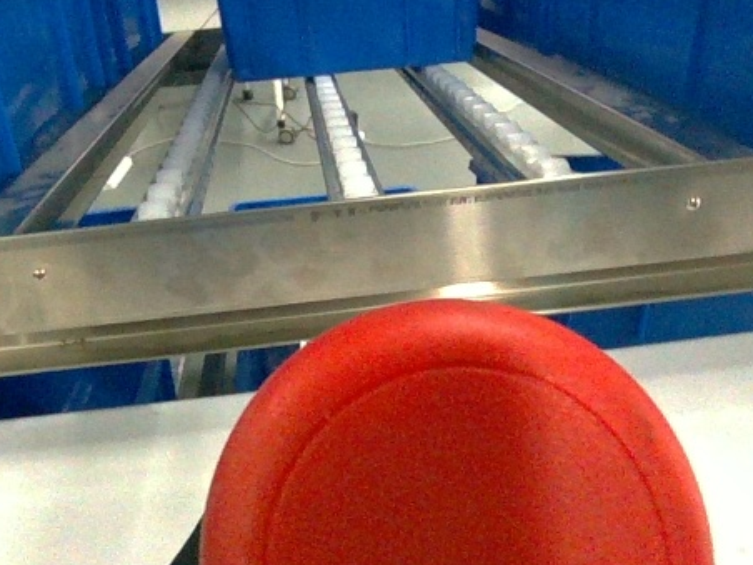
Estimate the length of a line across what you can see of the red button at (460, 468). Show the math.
Physical span ≈ 4.9 cm
Edge pixels: (217, 468), (690, 468)
Apparent span = 690 − 217 = 473 px
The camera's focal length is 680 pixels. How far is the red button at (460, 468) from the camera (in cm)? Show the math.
Distance from the camera = focal length × physical span ÷ apparent span = 680 × 4.9 ÷ 473 = 7.0 cm
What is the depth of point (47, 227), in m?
0.443
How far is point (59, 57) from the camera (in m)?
0.649
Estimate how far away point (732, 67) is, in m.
0.485
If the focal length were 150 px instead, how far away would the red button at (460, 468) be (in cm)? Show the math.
Distance from the camera = focal length × physical span ÷ apparent span = 150 × 4.9 ÷ 473 = 1.6 cm
